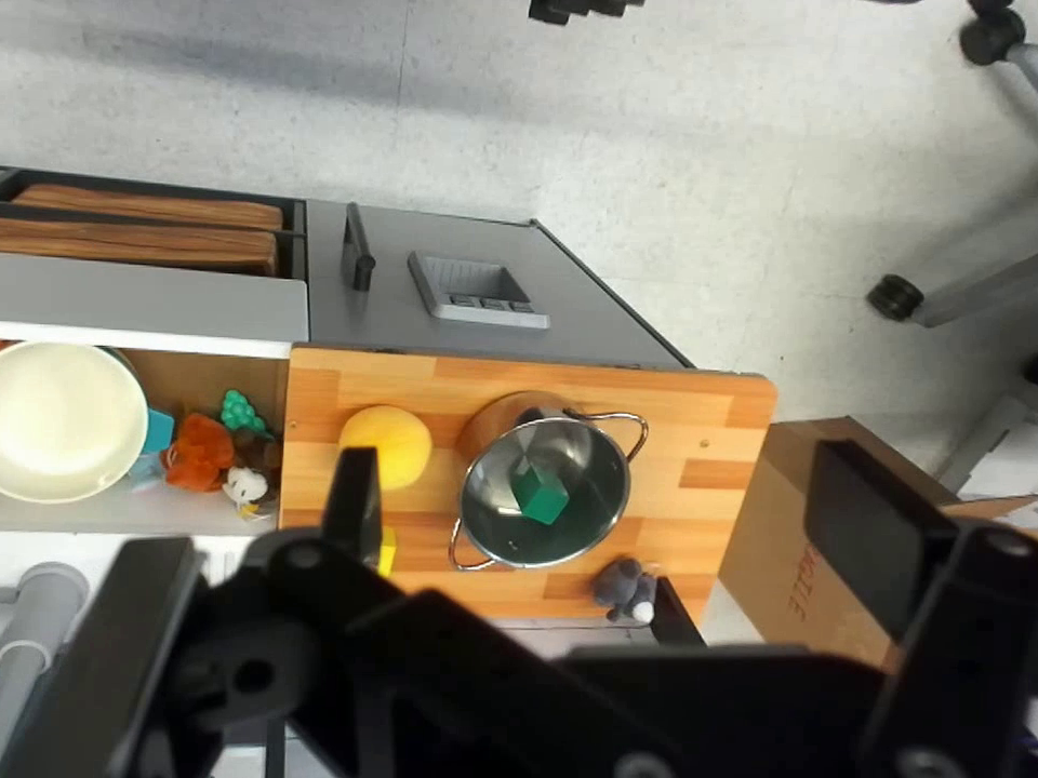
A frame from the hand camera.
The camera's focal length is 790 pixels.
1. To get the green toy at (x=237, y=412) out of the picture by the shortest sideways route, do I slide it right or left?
Left
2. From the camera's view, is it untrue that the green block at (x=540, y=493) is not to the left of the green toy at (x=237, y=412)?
No
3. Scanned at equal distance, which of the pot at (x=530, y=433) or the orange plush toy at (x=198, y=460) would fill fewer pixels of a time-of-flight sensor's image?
The orange plush toy
